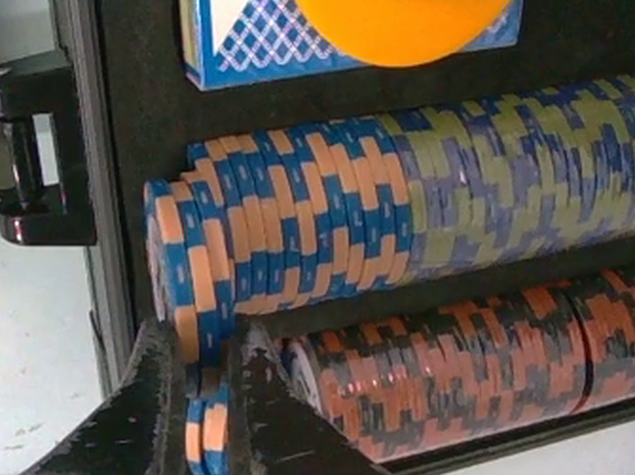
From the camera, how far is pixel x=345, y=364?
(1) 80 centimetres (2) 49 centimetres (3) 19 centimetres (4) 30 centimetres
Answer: 3
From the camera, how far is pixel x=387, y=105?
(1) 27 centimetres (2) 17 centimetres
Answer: 2
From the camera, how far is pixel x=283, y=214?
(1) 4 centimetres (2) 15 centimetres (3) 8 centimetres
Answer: 2
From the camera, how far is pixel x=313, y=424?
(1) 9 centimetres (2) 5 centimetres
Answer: 1
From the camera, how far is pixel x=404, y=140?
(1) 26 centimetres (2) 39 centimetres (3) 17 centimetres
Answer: 3
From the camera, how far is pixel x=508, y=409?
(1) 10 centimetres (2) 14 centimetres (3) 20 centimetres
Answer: 3
